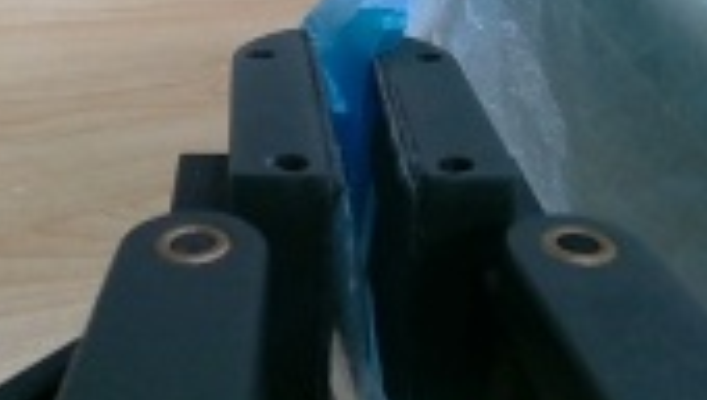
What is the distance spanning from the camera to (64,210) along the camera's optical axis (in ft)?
1.006

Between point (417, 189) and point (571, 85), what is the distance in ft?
0.258

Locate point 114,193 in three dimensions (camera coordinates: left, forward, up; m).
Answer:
(0.088, 0.325, 0.002)

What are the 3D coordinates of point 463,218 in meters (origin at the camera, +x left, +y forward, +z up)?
(-0.010, 0.083, -0.002)

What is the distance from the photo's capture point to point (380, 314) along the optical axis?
9.3cm

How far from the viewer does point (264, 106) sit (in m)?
0.095

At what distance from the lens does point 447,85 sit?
0.329ft

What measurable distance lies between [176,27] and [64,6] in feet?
0.182

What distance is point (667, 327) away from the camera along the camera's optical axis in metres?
0.067

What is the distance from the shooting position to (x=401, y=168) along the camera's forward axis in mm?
87

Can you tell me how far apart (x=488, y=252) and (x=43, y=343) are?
0.702ft

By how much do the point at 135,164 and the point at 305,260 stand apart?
26.9cm

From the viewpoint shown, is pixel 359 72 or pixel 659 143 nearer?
pixel 359 72

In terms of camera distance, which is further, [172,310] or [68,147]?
[68,147]

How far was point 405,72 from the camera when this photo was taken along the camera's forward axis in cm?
10.4

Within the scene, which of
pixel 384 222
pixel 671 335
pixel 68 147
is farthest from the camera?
pixel 68 147

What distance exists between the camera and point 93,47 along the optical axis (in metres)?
0.378

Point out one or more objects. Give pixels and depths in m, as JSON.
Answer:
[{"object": "blue bag hem", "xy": [359, 56], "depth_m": 0.111}]
